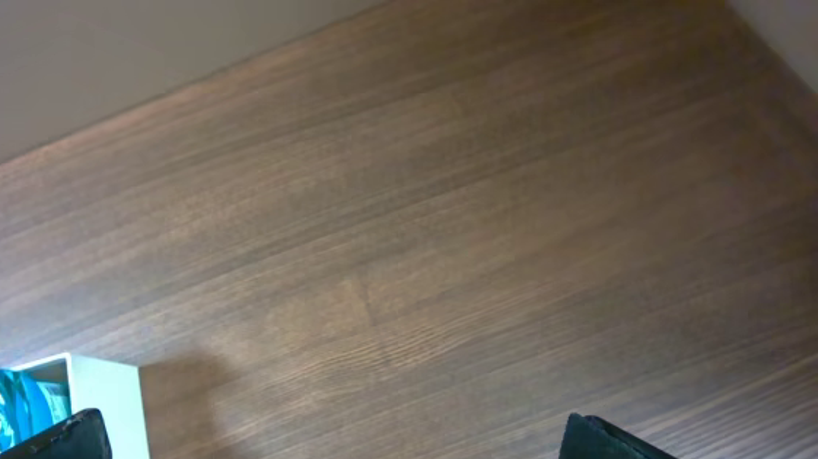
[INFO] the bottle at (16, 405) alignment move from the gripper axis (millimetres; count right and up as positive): (-220, -146)
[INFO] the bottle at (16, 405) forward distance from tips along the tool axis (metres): 0.170
